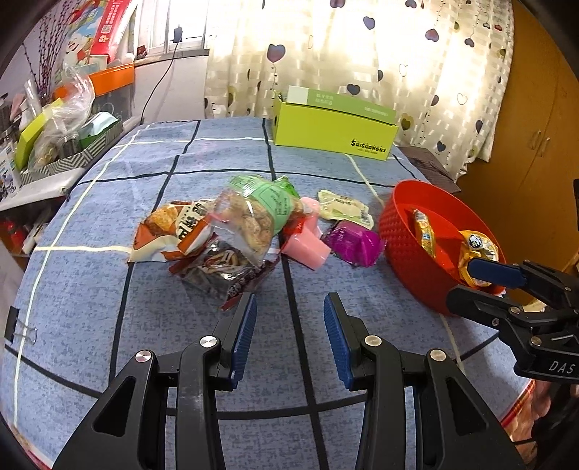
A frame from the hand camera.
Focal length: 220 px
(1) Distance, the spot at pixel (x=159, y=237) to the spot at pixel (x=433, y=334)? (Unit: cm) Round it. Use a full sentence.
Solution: The 3D distance between the spot at pixel (x=159, y=237) and the spot at pixel (x=433, y=334) comes to 29 cm.
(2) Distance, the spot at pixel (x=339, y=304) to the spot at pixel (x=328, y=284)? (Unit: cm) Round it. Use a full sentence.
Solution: The 3D distance between the spot at pixel (x=339, y=304) and the spot at pixel (x=328, y=284) comes to 11 cm.
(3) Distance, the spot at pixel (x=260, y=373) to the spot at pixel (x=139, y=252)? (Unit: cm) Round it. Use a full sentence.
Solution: The 3D distance between the spot at pixel (x=260, y=373) and the spot at pixel (x=139, y=252) comes to 15 cm.
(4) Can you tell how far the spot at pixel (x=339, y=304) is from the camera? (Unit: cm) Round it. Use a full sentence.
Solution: From the viewpoint of this photo, the spot at pixel (x=339, y=304) is 11 cm away.
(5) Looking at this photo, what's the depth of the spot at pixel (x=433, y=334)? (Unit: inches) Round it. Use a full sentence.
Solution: The spot at pixel (x=433, y=334) appears at a camera distance of 7 in.
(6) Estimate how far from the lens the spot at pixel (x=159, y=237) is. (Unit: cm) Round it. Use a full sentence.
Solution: The distance between the lens and the spot at pixel (x=159, y=237) is 18 cm.
